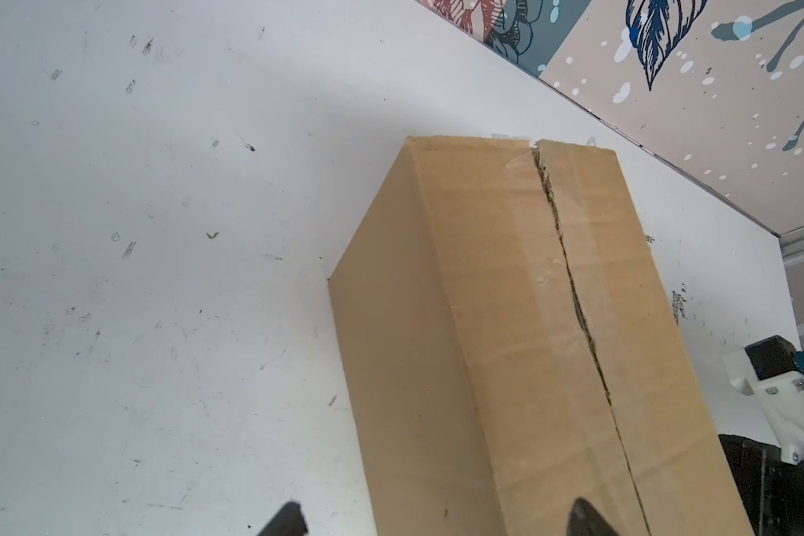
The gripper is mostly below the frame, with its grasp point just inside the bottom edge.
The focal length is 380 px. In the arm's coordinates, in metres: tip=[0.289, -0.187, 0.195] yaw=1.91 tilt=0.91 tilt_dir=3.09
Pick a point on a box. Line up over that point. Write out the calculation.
Box: at (524, 393)
Spot straight below the gripper: (305, 475)
Offset right in the picture ≈ 0.049 m
Offset up in the picture ≈ 0.034 m
Picture right, in the arm's axes = (cos(yaw), sin(yaw)) = (cos(1.91), sin(1.91)) = (-0.333, 0.943)
Picture up, in the arm's axes = (-sin(yaw), cos(yaw)) = (-0.943, -0.333)
Move = offset right · picture right + offset up · picture up = 0.049 · (-0.333, 0.943) + 0.034 · (-0.943, -0.333) = (-0.048, 0.035) m
New position = tip + move = (0.289, -0.187) + (-0.048, 0.035) = (0.241, -0.152) m
Distance to move = √((-0.048)² + 0.035²) = 0.059 m
Lined up before moving (within 0.02 m)? 0.059 ≥ 0.02, so no
